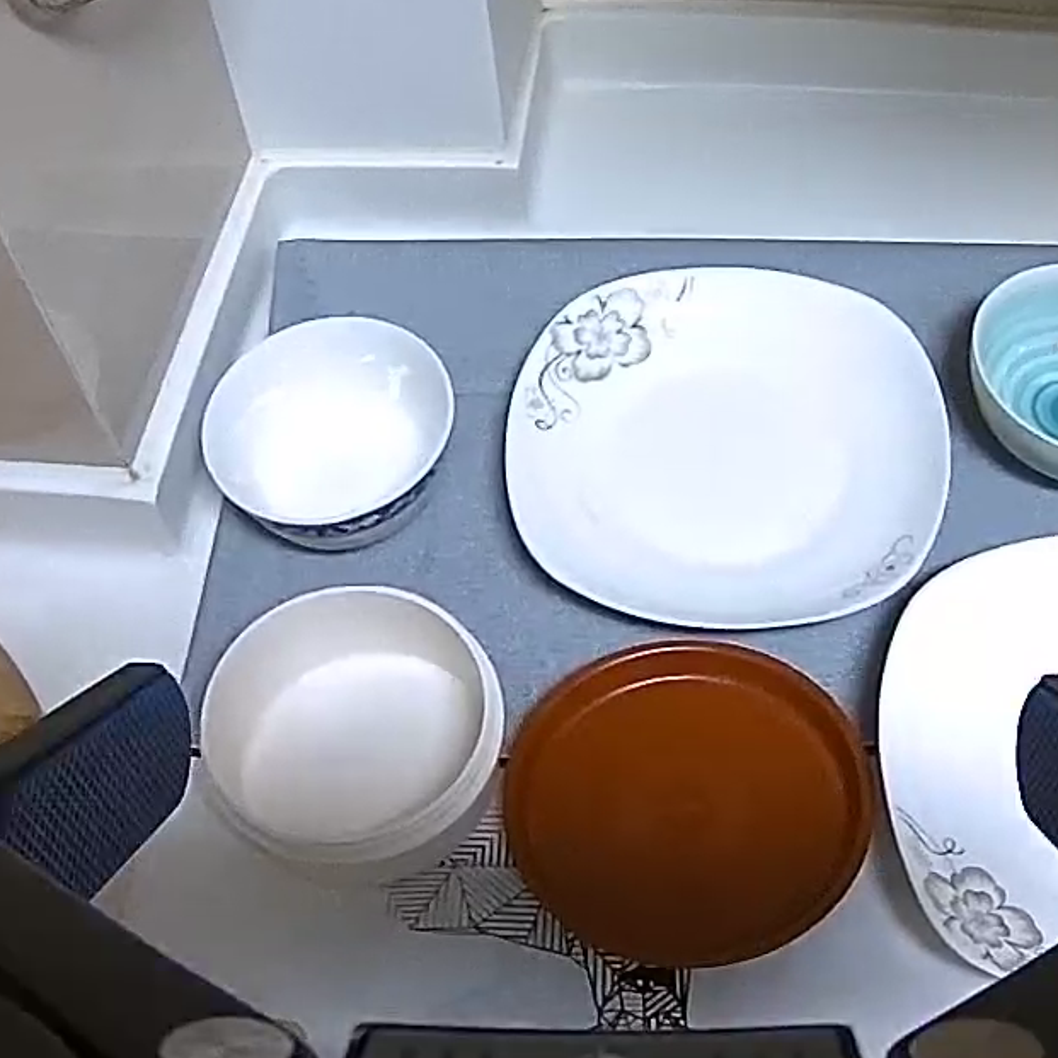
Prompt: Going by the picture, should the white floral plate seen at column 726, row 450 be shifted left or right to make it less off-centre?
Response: Left

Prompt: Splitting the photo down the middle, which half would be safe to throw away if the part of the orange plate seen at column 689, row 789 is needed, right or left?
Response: Left

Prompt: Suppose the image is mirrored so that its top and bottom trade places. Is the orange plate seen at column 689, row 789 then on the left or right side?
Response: Right

